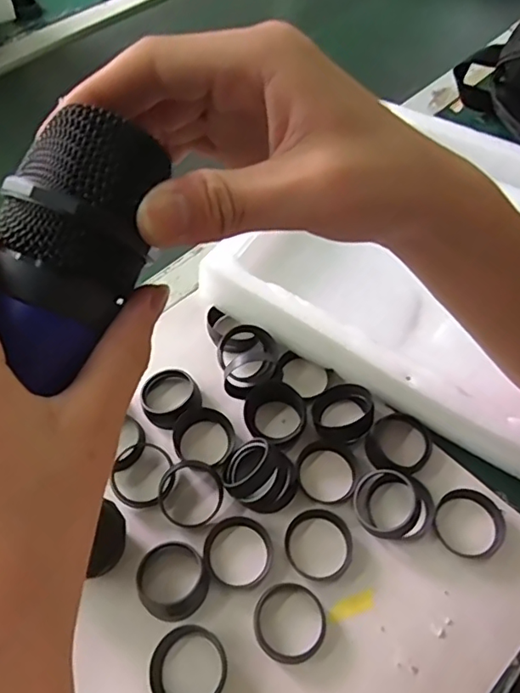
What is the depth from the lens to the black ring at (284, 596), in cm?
32.8
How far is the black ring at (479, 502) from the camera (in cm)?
35.6
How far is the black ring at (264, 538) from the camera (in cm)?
34.8
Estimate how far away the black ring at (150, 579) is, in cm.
33.8
